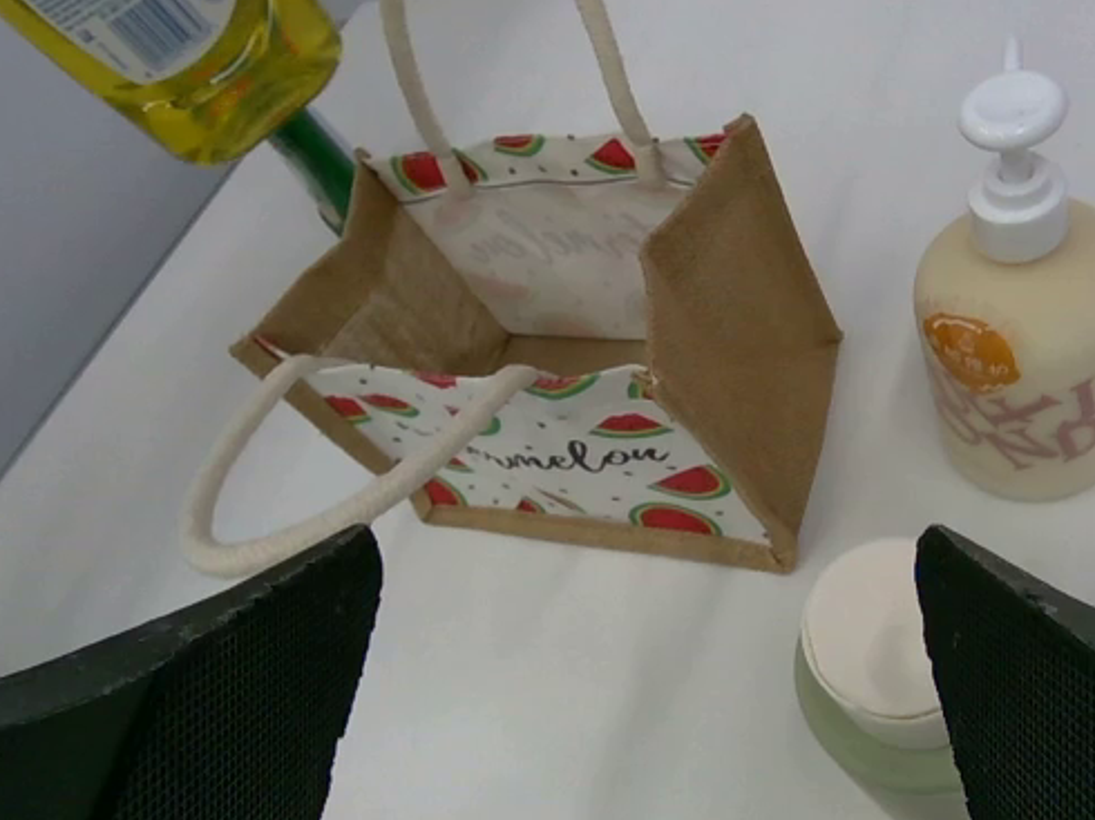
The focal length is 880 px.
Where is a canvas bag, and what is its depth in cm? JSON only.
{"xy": [568, 338], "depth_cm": 52.4}
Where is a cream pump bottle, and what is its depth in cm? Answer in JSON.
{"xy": [1031, 287], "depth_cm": 28.7}
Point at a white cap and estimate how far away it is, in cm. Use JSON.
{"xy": [1015, 108], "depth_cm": 25.0}
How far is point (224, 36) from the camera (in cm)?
31.9
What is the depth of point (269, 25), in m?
0.327
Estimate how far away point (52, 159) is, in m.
0.778
